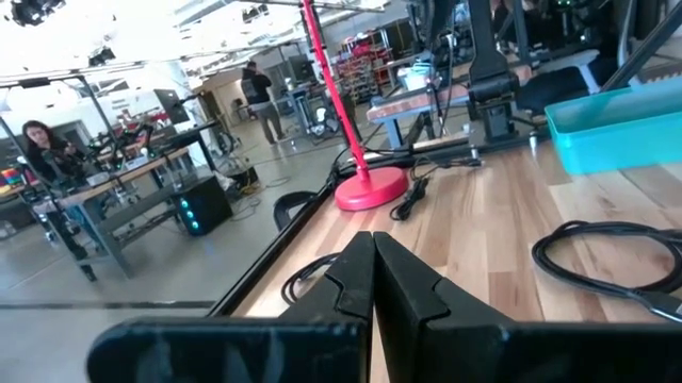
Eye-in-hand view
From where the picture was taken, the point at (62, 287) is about 132.9 inches away.
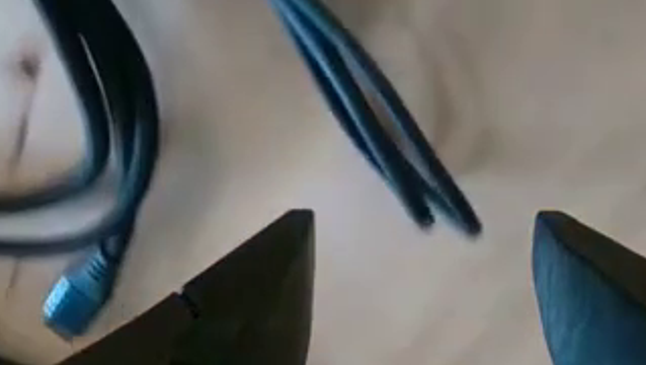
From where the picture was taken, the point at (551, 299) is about 3.7 inches away.
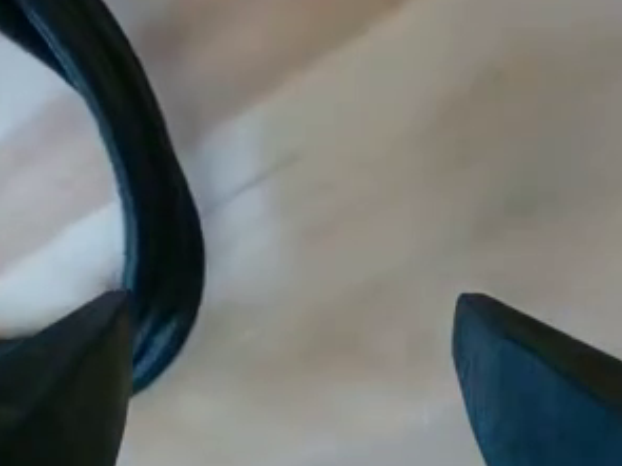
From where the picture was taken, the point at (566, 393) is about 3.1 inches away.
